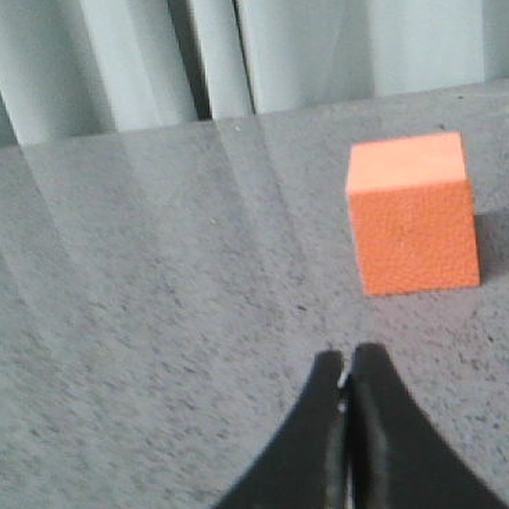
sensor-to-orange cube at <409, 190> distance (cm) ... 31.9
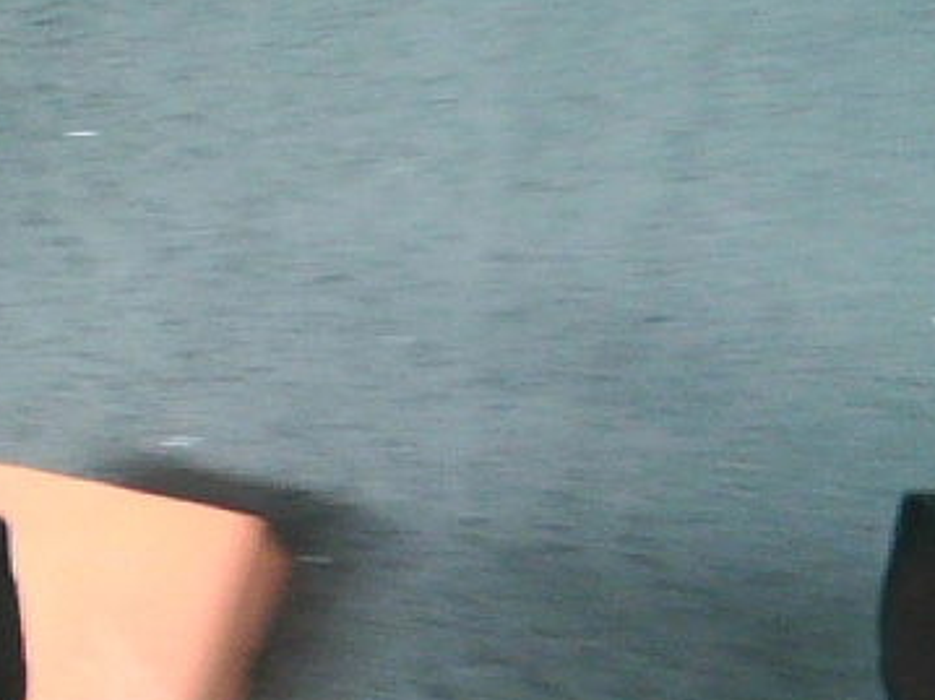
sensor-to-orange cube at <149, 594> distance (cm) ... 25.1
